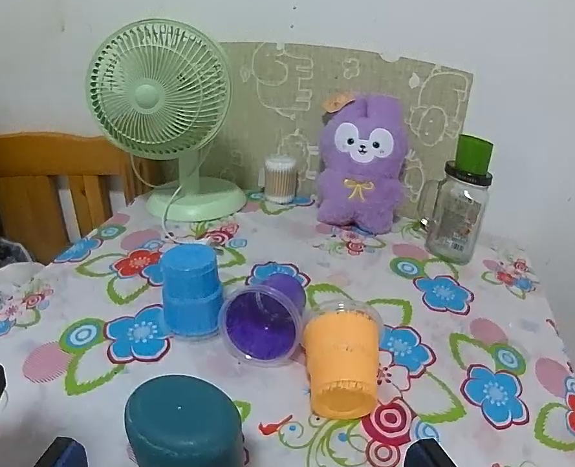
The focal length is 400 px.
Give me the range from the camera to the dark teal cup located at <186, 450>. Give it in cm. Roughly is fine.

16 cm

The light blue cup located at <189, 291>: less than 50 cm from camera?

yes

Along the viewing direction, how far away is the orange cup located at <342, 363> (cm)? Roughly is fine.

29 cm

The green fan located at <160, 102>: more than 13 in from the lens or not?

yes

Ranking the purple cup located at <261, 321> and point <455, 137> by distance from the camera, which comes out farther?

point <455, 137>

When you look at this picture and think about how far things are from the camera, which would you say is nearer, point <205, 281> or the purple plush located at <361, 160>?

point <205, 281>

